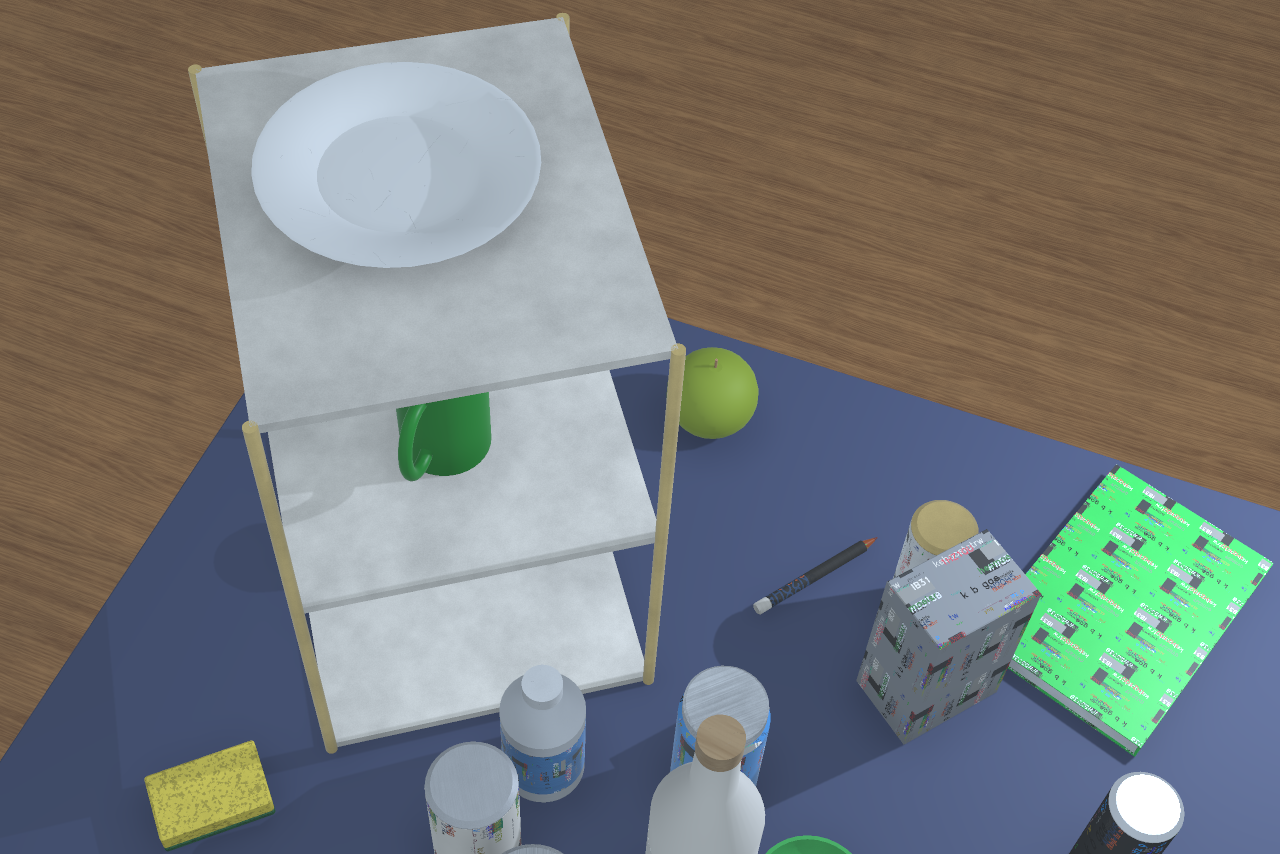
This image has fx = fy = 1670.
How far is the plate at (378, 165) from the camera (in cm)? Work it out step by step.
Physical span ≈ 18.5 cm
Edges: (252, 165), (540, 165)
Apparent span = 540 − 252 = 288 px
Depth = focal length × physical span ÷ apparent span = 1670 × 18.5 ÷ 288 = 107.3 cm
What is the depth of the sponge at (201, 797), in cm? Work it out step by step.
Physical span ≈ 8.5 cm
Edges: (153, 814), (264, 777)
Apparent span = √((264 − 153)² + (814 − 777)²) = 117 px
Depth = focal length × physical span ÷ apparent span = 1670 × 8.5 ÷ 117 = 121.3 cm
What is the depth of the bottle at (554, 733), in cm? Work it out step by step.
Physical span ≈ 6.2 cm
Edges: (501, 733), (585, 733)
Apparent span = 585 − 501 = 84 px
Depth = focal length × physical span ÷ apparent span = 1670 × 6.2 ÷ 84 = 123.3 cm
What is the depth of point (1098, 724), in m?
1.351
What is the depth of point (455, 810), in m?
1.164
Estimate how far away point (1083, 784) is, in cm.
132.6
